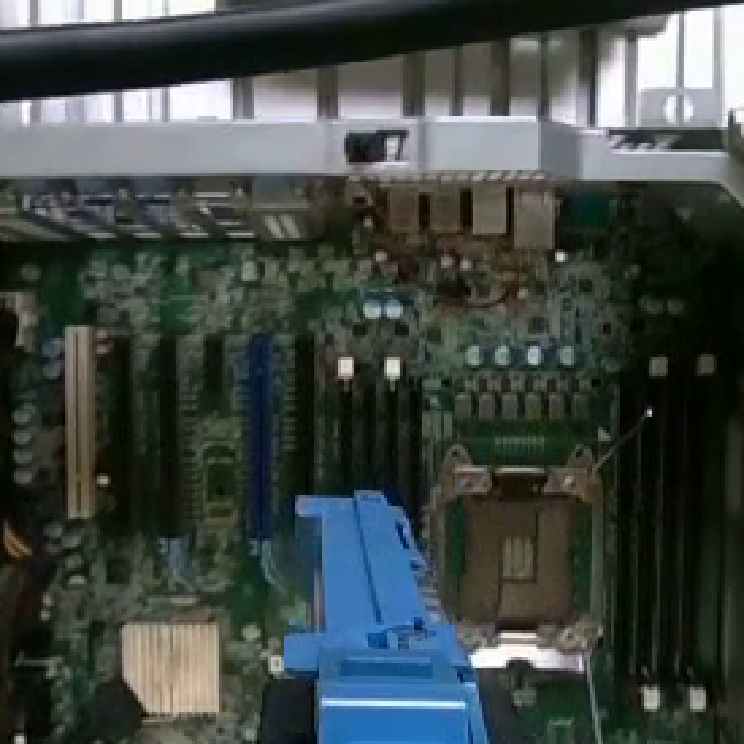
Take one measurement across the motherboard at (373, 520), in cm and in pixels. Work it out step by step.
True size ≈ 30.9 cm
Endpoints: (22, 537), (712, 505)
Size in pixels = √((712 − 22)² + (537 − 505)²) = 691 px
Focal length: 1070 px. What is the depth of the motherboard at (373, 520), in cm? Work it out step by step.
Distance = focal length × true size / size in pixels = 1070 × 30.9 / 691 = 47.8 cm
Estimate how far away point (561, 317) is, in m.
0.478
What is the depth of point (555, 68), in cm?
48.9
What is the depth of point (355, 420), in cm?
48.3
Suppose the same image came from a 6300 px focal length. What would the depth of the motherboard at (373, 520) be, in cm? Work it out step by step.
Distance = focal length × true size / size in pixels = 6300 × 30.9 / 691 = 281.7 cm
